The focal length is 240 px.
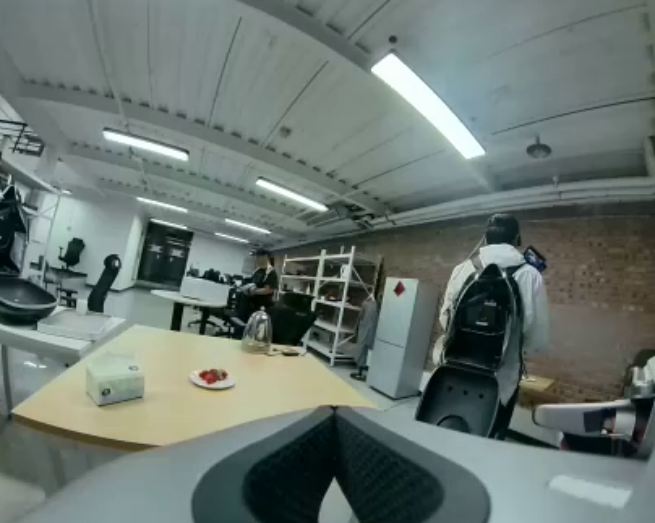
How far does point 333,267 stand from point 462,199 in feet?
9.402

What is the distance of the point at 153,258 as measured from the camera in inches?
195.07

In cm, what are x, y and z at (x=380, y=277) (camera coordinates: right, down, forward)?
(89.6, 26.8, 409.7)

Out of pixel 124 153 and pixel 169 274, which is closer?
pixel 124 153

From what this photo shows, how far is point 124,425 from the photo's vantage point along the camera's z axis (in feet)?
1.184

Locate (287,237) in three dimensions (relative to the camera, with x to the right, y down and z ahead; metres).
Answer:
(-0.980, -0.611, 6.037)

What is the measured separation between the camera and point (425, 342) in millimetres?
2955

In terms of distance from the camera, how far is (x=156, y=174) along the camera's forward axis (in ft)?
12.995

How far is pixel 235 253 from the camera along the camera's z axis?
577.1cm

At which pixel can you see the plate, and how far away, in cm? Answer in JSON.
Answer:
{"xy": [211, 379], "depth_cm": 68.1}

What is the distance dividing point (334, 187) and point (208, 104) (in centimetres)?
203.8

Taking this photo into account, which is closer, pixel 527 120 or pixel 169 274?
pixel 527 120

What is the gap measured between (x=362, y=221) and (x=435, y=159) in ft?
6.108

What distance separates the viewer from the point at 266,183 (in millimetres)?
3430

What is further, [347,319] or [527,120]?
[347,319]

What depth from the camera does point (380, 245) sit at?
14.194 feet

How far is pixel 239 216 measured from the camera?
18.392 feet

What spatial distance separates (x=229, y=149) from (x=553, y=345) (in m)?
4.383
